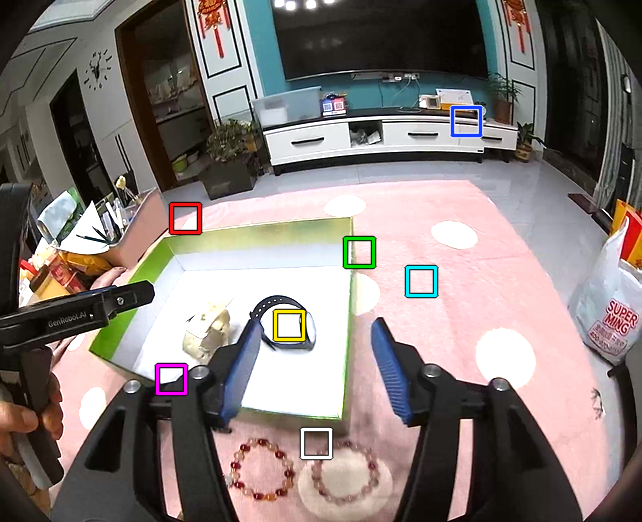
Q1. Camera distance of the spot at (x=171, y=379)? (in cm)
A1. 21.7 centimetres

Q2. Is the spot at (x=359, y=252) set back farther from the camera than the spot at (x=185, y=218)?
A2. no

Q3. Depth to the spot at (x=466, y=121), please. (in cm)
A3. 136.9 centimetres

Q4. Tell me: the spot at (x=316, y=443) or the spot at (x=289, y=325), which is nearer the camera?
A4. the spot at (x=316, y=443)

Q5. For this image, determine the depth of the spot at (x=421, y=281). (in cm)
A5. 27.4 centimetres

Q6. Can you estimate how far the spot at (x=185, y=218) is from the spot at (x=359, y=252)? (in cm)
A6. 41.7 centimetres

